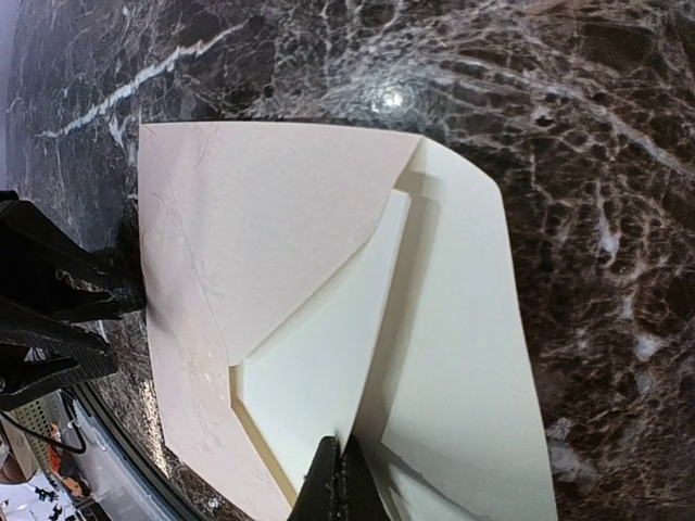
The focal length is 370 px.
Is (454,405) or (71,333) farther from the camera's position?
(71,333)

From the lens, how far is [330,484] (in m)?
0.069

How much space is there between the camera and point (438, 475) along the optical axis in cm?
7.9

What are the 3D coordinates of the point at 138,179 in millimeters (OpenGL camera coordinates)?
(-77, 32, -128)

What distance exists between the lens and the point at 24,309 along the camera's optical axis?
0.099 metres

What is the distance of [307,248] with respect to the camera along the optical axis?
87 millimetres

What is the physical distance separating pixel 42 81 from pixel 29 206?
174mm

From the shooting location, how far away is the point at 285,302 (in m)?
0.095

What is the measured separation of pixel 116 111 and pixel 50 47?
0.170m

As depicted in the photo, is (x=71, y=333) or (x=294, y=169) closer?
(x=294, y=169)

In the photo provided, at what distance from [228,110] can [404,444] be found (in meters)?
0.099

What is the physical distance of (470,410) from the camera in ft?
0.235

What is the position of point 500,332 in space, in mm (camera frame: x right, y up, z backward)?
(31, -14, -66)

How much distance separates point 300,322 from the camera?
0.306 ft

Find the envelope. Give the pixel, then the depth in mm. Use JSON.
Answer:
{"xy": [261, 218], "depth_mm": 93}

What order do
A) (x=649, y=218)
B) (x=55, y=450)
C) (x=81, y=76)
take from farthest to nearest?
(x=55, y=450), (x=81, y=76), (x=649, y=218)

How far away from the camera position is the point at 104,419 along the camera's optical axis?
0.252 meters

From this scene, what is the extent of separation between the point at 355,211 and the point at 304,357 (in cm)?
4.2
